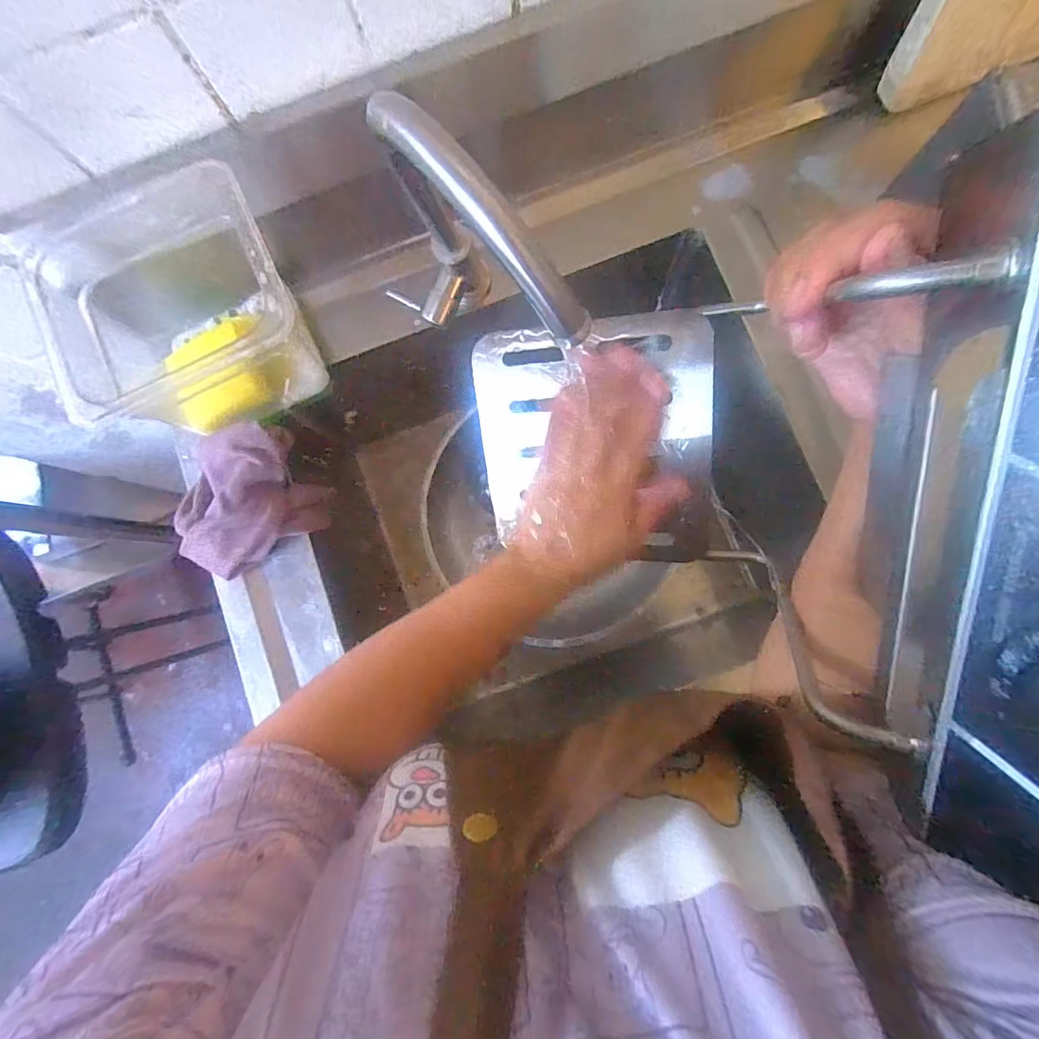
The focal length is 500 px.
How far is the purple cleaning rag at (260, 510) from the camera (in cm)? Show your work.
Opposite edges: (233, 424), (233, 579)
Real span ≈ 14.2 cm
Apparent span = 579 - 424 = 155 px
Distance from the camera = focal length · real span / apparent span = 500 · 14.2 / 155 = 45.8 cm
